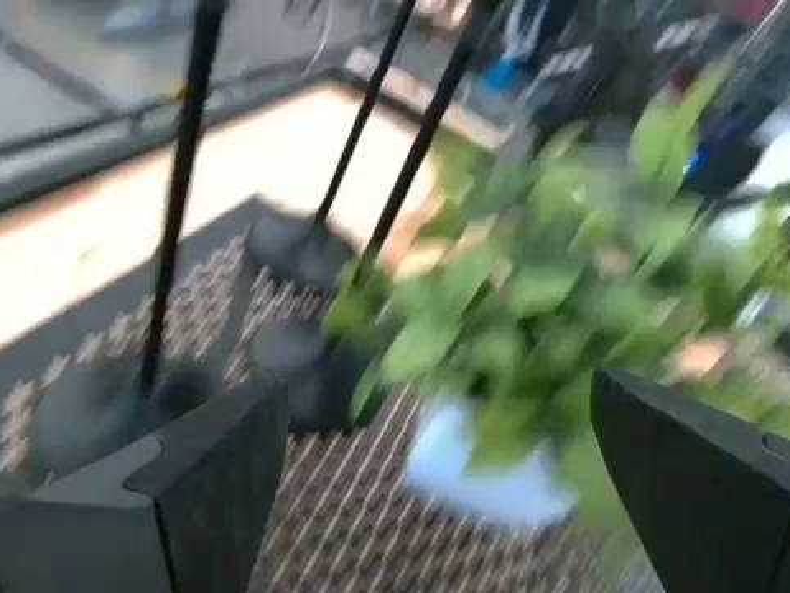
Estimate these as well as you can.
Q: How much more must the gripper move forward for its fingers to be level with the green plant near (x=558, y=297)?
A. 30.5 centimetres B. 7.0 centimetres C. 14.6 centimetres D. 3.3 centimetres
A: D
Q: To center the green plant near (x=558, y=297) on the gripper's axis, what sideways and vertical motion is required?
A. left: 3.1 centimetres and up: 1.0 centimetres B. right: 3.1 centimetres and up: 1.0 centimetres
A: B
